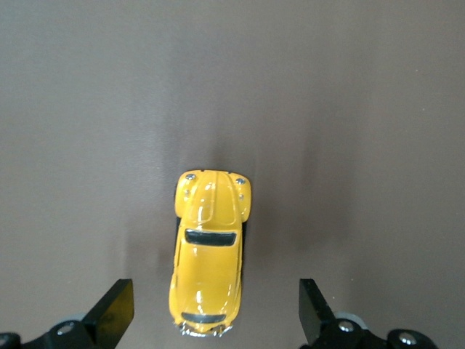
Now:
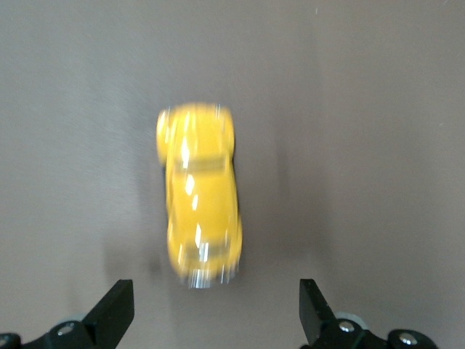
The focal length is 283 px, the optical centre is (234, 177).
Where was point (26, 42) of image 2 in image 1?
[57, 312]
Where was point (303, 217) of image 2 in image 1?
out of view
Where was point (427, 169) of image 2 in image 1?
out of view
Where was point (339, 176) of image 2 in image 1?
out of view
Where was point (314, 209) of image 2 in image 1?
out of view
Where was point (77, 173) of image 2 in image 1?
out of view
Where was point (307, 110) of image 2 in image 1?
out of view
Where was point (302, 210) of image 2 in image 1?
out of view
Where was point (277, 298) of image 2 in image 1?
out of view
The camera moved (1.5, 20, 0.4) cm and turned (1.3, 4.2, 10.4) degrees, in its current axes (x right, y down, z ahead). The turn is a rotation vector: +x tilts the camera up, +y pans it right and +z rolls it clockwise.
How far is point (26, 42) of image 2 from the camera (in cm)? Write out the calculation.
In image 1: (57, 312)
Lens distortion: small
With the camera's turn undone = (57, 312) rotated by (-1.3, -4.2, -10.4) degrees = (55, 360)
Disparity in y = 360 - 42 = 318 px
Pixels from centre = 360 - 177 = 183 px
Depth = (focal length * move down - pixels from centre * move ahead) / disparity = (283 * 20 - 183 * 0.4) / 318 = (5660 - 73.2) / 318 = 5586.8 / 318 = 17.6 cm
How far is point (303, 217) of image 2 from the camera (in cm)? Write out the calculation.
In image 1: out of view, so can't triangulate
Estimated depth ≈ 20.3 cm
